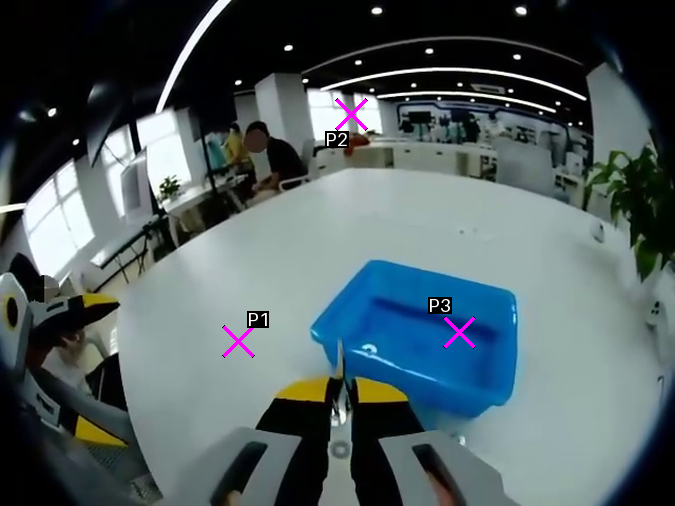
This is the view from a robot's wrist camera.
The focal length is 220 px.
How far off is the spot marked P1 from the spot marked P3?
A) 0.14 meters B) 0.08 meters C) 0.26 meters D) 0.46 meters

C

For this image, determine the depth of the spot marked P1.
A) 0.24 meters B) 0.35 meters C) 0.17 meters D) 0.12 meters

A

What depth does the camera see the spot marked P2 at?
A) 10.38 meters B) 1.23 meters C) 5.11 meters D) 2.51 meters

C

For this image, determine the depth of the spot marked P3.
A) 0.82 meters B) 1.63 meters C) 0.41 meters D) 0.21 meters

D

